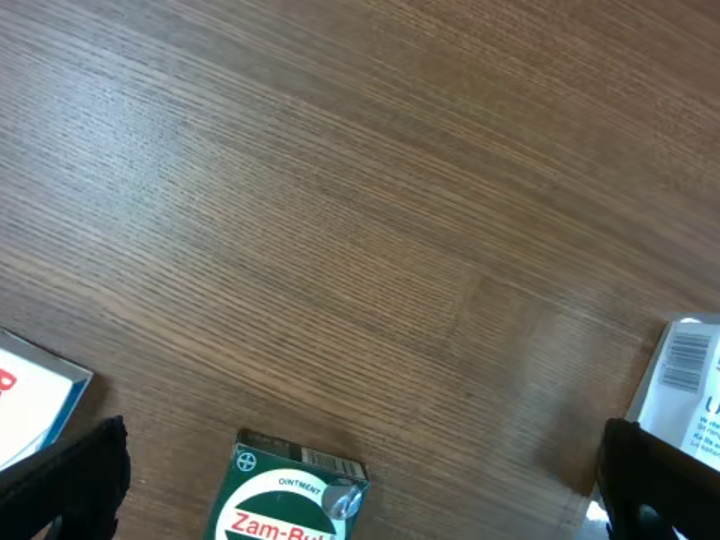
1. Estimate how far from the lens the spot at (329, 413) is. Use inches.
around 9.4 in
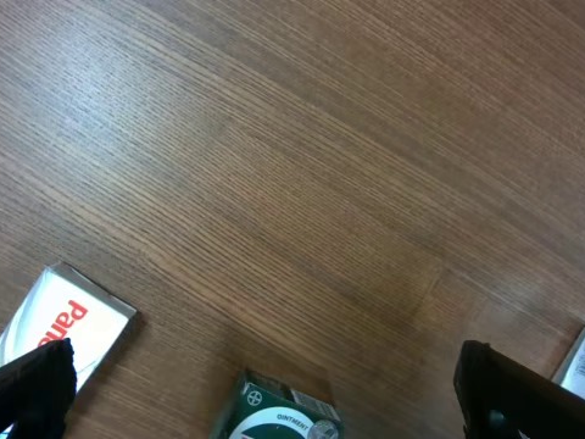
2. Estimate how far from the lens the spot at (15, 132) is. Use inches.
around 8.3 in
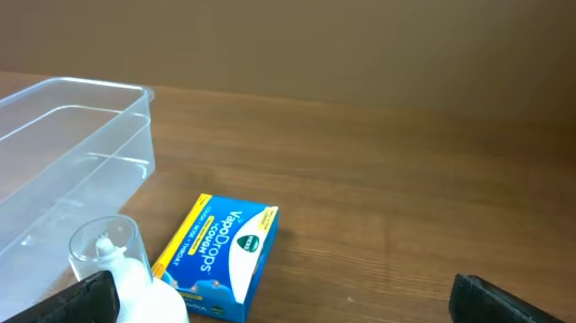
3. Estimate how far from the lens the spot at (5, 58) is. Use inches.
around 25.9 in
